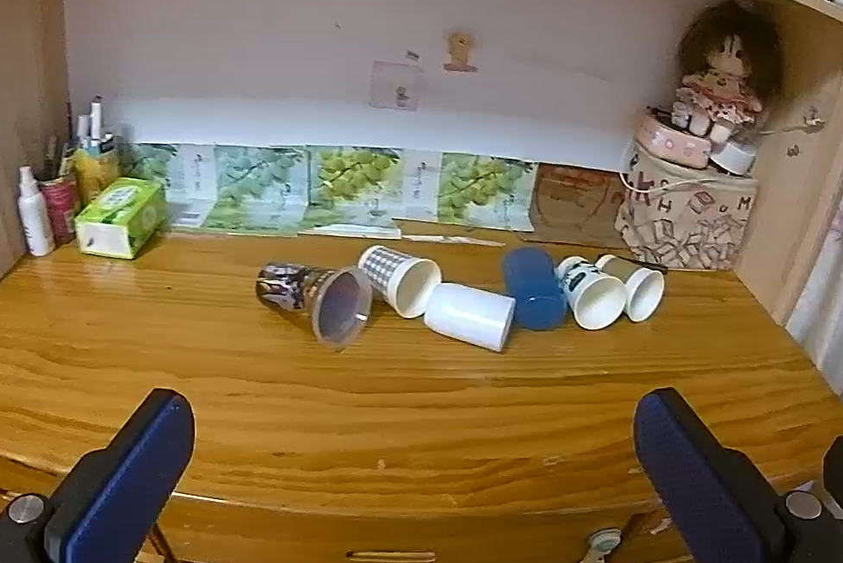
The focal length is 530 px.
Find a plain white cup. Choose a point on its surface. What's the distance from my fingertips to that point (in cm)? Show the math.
Where the fingertips would meet: at (407, 378), depth ≈ 13.1 cm
Plain white cup: at (470, 316), depth ≈ 55.3 cm
Forward = object depth - fingertip depth = 55.3 - 13.1 = 42.2 cm
Right of the fingertips ≈ 6.6 cm
Down from the fingertips ≈ 4.6 cm
Straight-line distance = sqrt(forward^2 + right^2 + down^2) = sqrt(42.2^2 + 6.6^2 + 4.6^2) = 43.0 cm
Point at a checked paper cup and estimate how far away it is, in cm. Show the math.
Pixel: (399, 278)
Edges: (383, 299), (409, 254)
Apparent span = sqrt((409 - 383)^2 + (299 - 254)^2) = 52 px
True span ≈ 5.8 cm
Depth = focal length * true span / apparent span = 530 * 5.8 / 52 = 59.1 cm
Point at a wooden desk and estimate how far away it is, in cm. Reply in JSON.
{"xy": [236, 407], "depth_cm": 46.6}
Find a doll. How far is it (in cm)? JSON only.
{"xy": [722, 79], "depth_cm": 66.5}
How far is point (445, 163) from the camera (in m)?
0.821
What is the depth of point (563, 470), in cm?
43.1
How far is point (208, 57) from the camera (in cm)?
72.2
